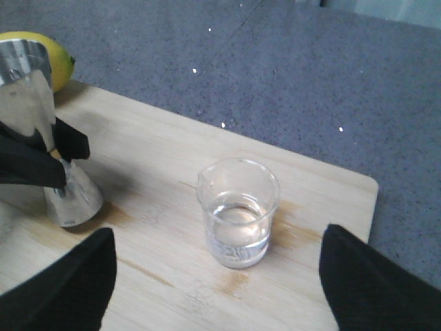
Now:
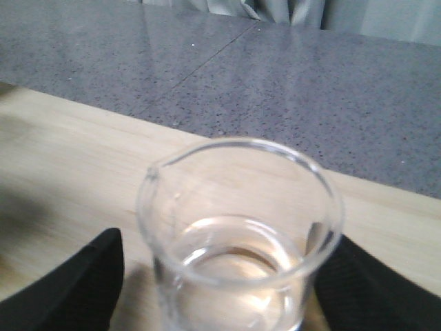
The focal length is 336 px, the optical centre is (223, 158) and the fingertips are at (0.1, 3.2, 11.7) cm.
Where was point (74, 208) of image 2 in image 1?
[148, 179]
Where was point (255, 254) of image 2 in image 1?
[248, 208]
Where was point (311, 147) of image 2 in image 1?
[294, 132]
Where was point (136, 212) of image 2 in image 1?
[184, 182]
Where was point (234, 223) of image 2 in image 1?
[237, 194]
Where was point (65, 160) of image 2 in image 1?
[136, 147]
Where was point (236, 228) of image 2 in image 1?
[238, 196]
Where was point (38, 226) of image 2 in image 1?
[131, 190]
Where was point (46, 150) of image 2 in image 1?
[122, 139]
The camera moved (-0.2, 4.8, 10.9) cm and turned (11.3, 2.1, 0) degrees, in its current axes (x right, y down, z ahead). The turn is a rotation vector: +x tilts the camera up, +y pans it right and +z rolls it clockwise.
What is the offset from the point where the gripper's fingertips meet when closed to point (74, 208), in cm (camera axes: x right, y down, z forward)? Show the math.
Match in image 1: (148, 179)
Lens distortion: small
Without the rotation = (148, 179) rotated by (-11.3, -2.1, 0) degrees = (132, 248)
Disparity in x = 132 − 74 = 58 px
Pixels from centre = 132 − 223 = -91 px
Depth = (focal length × move right − pixels from centre × move ahead) ÷ disparity = (336 × (-0.2) − (-91) × 10.9) ÷ 58 = (-67.2 − (-991.9)) ÷ 58 = 924.7 ÷ 58 = 15.9 cm
Right of the camera ≈ -6.9 cm
Down from the camera ≈ 2.4 cm
From the fingertips = (right, down, depth) − fingertips = (-6.9, 2.4, 15.9) − (0.1, 3.2, 11.7) = (-7.0, -0.8, 4.2) cm
Is that point where the fingertips would close? no
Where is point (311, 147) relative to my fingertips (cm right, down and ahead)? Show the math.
Match in image 1: (294, 132)
Lens distortion: small
Without the rotation = (294, 132) rotated by (-11.3, -2.1, 0) degrees = (281, 198)
Disparity in y = 198 − 147 = 51 px
Pixels from centre = 198 − 158 = 40 px
Depth = (focal length × move down − pixels from centre × move ahead) ÷ disparity = (336 × 4.8 − 40 × 10.9) ÷ 51 = (1612.8 − 436) ÷ 51 = 1176.8 ÷ 51 = 23.1 cm
Right of the camera = (x − centre x) × depth ÷ focal length = (311 − 223) × 23.1 ÷ 336 = 6.1 cm
Down from the camera = (y − centre y) × depth ÷ focal length = (147 − 158) × 23.1 ÷ 336 = -0.8 cm
From the fingertips = (right, down, depth) − fingertips = (6.1, -0.8, 23.1) − (0.1, 3.2, 11.7) = (6.0, -4.0, 11.4) cm
Is that point where the fingertips would close? no
